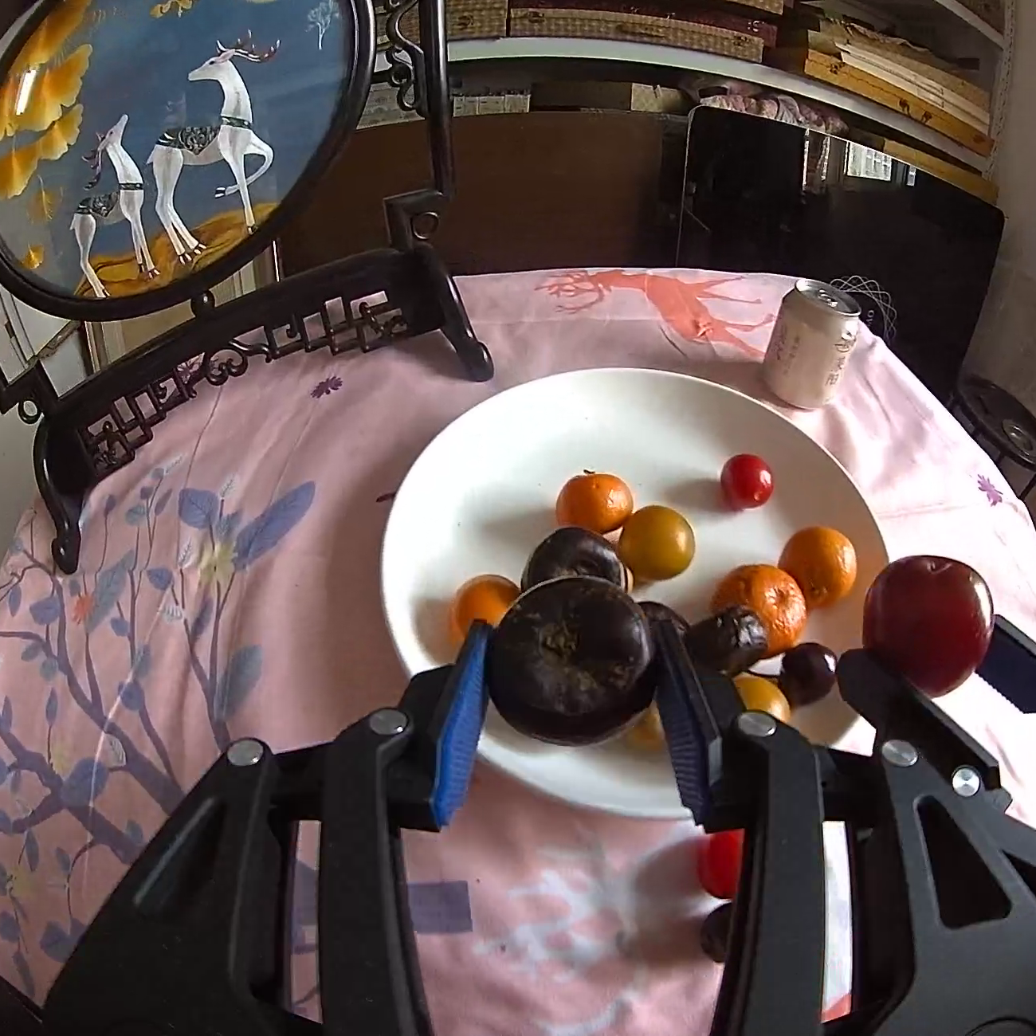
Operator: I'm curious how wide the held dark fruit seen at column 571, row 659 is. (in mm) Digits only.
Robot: 38
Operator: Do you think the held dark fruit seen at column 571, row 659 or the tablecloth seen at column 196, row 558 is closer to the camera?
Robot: held dark fruit
